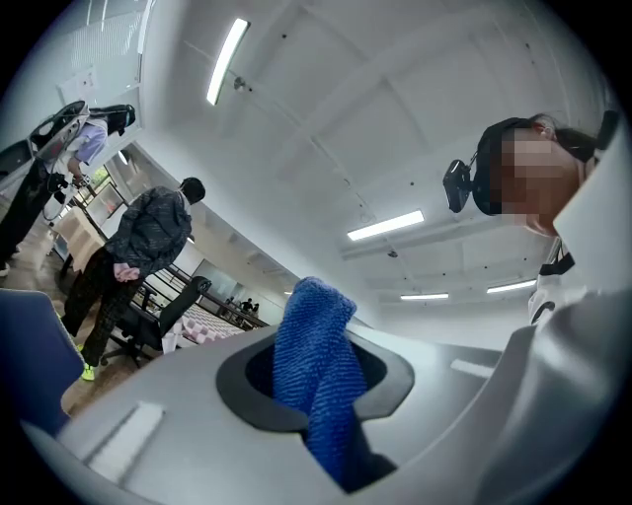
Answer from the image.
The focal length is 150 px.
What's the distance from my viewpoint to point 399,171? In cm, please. 203.3 cm.
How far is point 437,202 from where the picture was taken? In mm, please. 2052 mm.
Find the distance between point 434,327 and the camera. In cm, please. 326.5 cm.
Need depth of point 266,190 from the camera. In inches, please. 116.4 in.
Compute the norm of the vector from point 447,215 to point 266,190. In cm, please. 356.1 cm.
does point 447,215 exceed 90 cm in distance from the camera Yes.
